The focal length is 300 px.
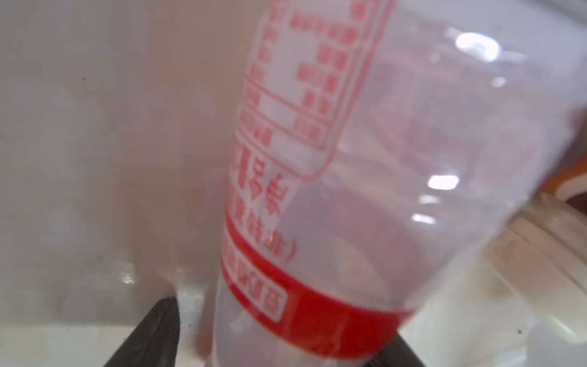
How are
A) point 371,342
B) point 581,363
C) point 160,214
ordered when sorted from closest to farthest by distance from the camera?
point 371,342, point 160,214, point 581,363

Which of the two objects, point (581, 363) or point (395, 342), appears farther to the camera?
point (581, 363)

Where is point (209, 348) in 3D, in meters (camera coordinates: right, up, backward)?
(-0.030, -0.053, -0.109)

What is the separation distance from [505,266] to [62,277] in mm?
141

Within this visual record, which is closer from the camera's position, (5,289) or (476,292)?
(5,289)

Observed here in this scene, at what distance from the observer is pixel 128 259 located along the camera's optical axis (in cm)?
8.9

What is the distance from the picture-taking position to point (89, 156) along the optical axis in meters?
0.075

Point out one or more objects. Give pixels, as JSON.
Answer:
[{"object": "red-banded bottle", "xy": [360, 168]}]

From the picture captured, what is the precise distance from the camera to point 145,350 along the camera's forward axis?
0.070m

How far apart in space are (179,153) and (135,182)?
1.5 centimetres

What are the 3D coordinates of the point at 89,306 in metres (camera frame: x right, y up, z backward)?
(-0.064, -0.036, -0.091)

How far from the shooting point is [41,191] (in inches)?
2.96

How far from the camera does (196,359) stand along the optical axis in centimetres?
10.9

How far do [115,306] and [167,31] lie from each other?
8.0 cm

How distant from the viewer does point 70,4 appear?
60 mm

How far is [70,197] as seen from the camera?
0.255 ft

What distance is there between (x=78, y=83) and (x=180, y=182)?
36mm

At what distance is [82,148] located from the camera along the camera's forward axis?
2.90 inches
